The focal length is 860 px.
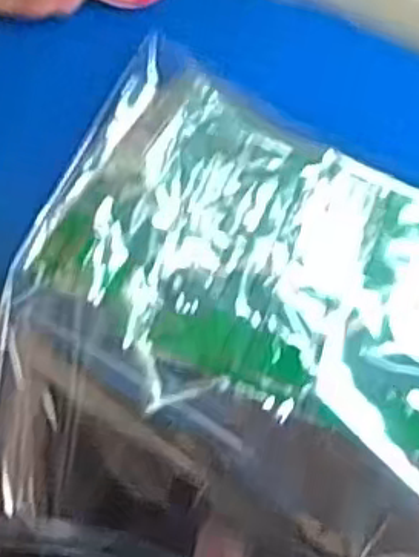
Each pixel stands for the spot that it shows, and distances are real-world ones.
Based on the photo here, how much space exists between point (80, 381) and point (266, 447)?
10.8cm

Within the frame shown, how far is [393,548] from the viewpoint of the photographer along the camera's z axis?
17.45 inches

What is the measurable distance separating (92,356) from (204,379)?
0.063m

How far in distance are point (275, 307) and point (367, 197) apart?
8.2 cm

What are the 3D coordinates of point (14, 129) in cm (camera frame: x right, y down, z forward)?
(-13.6, -10.5, 62.5)

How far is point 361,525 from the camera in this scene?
0.451 meters

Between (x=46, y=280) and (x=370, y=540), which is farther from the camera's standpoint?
(x=46, y=280)

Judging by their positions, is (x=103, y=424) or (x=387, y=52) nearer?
(x=103, y=424)

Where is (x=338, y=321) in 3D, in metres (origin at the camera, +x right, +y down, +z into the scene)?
(0.071, 0.024, 0.473)

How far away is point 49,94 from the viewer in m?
0.613

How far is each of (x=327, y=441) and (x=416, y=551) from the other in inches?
2.89

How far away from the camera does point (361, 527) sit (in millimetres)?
451

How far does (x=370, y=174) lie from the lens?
1.598ft

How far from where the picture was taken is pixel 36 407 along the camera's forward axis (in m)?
0.484

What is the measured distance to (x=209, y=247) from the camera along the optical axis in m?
0.484

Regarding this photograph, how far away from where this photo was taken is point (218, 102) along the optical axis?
0.511 metres

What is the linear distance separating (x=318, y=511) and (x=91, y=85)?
0.332 metres

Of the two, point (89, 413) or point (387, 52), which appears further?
point (387, 52)

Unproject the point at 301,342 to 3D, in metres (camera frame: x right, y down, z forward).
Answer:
(0.051, 0.035, 0.470)

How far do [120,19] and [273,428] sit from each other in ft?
0.958

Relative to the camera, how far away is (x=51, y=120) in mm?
627
